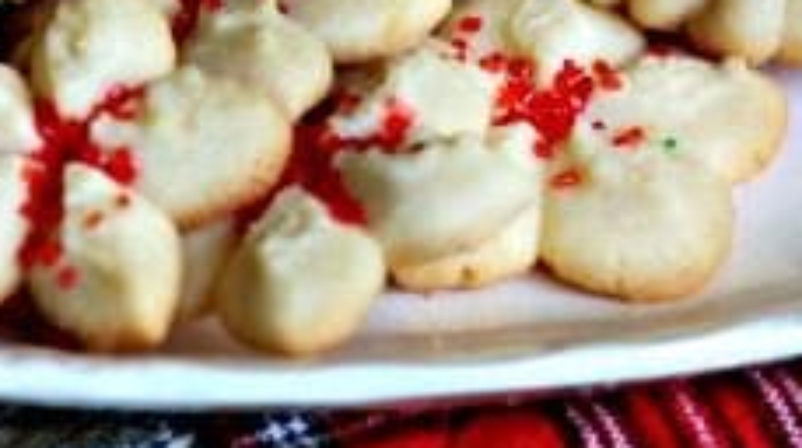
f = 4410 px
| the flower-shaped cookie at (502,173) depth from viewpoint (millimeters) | 395 |
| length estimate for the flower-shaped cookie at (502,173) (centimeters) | 5 |
